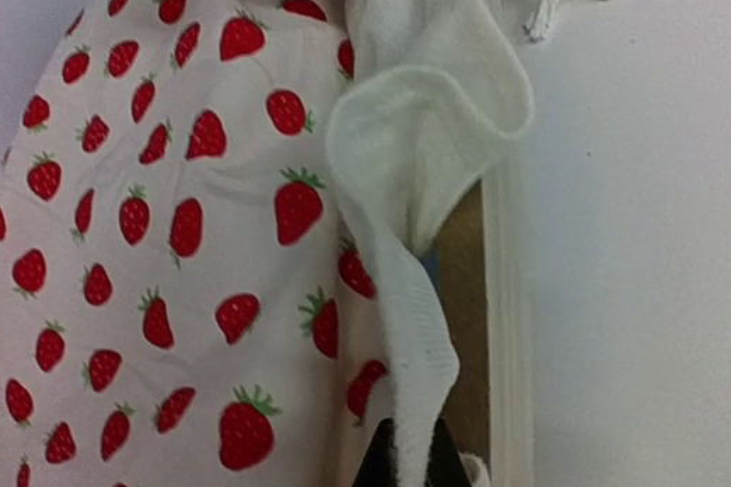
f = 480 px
With respect to the fingers, the wooden side rail @ [465, 273] is located on the right.
Viewed through the wrist-mounted camera, the wooden side rail @ [465, 273] is displaced vertically from the gripper's boresight by 2.0 centimeters up.
Projected onto the approach axis, the distance from the fingertips to the wooden side rail @ [465, 273] comes to 3.6 centimeters.
